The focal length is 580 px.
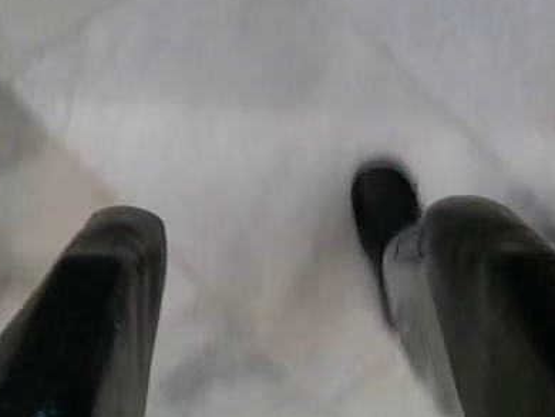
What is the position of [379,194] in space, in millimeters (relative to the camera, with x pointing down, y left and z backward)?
(-15, -104, -597)

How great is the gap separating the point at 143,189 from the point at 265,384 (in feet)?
0.846

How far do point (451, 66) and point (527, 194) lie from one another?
0.157m

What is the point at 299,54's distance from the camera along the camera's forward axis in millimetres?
624

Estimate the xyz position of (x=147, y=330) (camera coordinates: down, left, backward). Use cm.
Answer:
(1.7, 1.9, -8.2)

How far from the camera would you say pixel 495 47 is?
2.002 feet

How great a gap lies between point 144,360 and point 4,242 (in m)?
0.651

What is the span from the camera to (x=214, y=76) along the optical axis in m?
0.632

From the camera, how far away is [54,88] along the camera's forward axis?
645mm

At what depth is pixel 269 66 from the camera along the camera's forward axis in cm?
62.7

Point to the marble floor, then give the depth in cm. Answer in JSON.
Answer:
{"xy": [224, 67], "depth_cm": 63.1}

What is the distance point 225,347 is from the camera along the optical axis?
650mm

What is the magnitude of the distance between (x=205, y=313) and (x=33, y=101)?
312 mm

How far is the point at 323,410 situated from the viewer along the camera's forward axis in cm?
65.0

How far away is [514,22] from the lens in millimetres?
607
